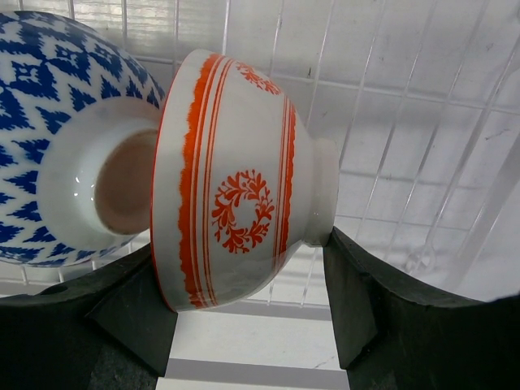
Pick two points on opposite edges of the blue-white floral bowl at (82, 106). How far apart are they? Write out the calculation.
Actual size ≈ 10.1 cm
Edges: (82, 24), (82, 261)
Size in the image = 261 - 24 = 237 px
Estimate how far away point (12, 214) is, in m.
0.11
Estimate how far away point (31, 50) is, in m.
0.11
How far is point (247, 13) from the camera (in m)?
0.20
